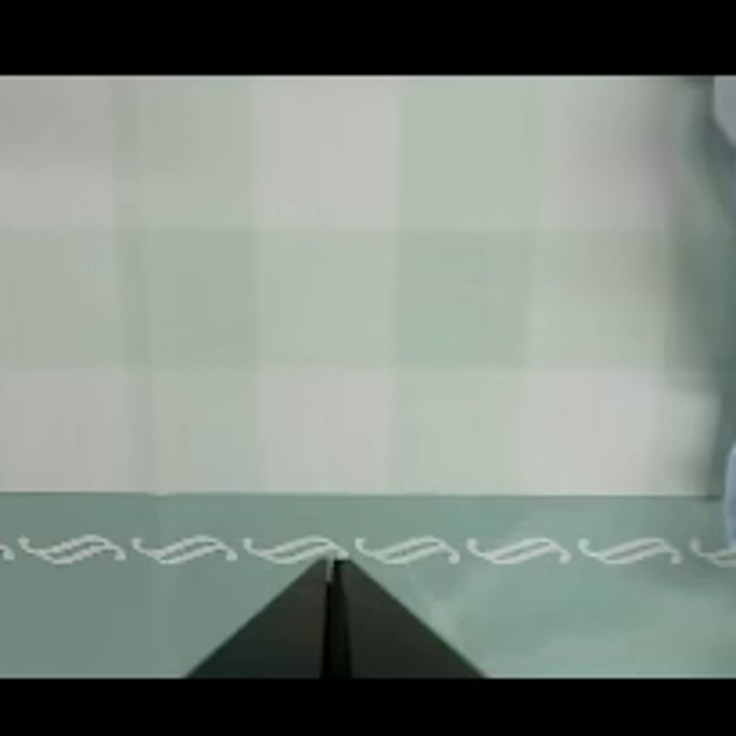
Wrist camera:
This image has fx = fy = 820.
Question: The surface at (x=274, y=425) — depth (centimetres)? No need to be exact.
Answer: The camera is 26 cm from the surface at (x=274, y=425).

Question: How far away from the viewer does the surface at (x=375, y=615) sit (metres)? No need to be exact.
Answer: Estimated at 0.16 m.

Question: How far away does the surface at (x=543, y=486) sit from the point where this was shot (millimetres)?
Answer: Depth: 270 mm.

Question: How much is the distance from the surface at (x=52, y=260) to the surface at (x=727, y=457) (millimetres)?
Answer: approx 220 mm

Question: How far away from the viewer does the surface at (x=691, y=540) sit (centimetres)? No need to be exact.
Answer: The camera is 28 cm from the surface at (x=691, y=540).

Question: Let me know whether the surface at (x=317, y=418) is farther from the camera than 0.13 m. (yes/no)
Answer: Yes.

